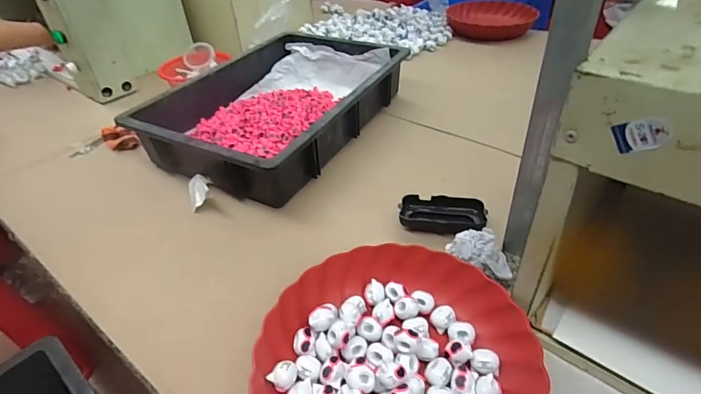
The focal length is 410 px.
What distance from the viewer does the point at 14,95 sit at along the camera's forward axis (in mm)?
934

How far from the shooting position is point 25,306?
95.2 centimetres

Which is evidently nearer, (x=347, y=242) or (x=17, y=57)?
(x=347, y=242)

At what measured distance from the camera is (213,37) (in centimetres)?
104.9

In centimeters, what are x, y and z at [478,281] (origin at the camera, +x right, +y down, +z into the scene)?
(13.2, 8.7, 41.5)

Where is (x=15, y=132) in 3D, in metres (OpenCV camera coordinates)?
(-0.662, -0.129, 0.822)

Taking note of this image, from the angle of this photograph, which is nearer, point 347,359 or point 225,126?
point 347,359

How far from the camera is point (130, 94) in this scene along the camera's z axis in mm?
921

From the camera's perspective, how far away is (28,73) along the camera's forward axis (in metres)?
1.021

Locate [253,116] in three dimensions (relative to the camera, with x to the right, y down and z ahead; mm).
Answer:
(-177, -148, 743)

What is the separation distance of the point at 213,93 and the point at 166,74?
142mm

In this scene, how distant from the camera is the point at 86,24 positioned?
80.0 centimetres

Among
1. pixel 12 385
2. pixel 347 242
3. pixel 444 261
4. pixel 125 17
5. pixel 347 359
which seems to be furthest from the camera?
pixel 125 17

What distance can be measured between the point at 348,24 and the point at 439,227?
804 mm

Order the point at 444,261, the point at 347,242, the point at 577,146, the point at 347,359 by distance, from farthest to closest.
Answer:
the point at 347,242, the point at 444,261, the point at 347,359, the point at 577,146

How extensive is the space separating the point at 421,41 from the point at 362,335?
0.843 metres

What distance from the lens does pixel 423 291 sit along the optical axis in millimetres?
431

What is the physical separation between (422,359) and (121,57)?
0.884 m

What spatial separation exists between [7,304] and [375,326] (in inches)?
38.18

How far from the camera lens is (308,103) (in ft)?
2.546

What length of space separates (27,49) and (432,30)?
108.8cm

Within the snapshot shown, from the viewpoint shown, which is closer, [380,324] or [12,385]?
[380,324]

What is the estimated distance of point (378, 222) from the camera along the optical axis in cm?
55.4
